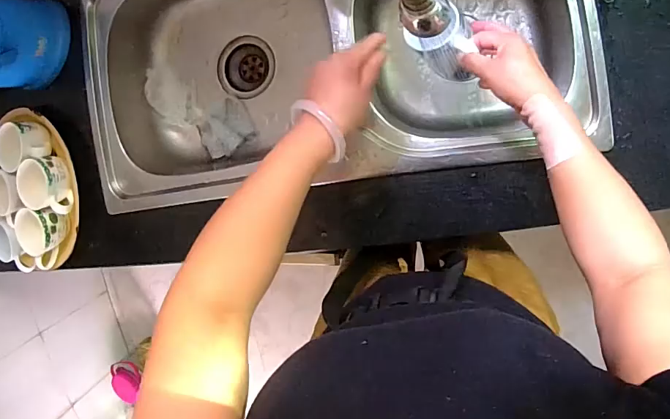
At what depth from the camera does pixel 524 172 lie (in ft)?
1.747

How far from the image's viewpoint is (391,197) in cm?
56.6

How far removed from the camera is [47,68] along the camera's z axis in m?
0.617

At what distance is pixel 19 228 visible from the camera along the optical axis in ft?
2.124

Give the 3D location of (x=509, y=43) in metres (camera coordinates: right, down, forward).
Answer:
(0.168, -0.162, 0.394)

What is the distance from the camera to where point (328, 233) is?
0.598 meters

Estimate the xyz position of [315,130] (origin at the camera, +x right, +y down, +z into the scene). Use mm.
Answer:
(-18, -74, 415)

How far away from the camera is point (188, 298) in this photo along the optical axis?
0.340 meters

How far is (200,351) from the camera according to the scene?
1.011ft

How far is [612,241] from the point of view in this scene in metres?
0.325

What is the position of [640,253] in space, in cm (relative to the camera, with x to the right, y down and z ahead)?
(25.1, 3.9, 30.9)

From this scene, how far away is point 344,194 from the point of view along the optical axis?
1.892 ft
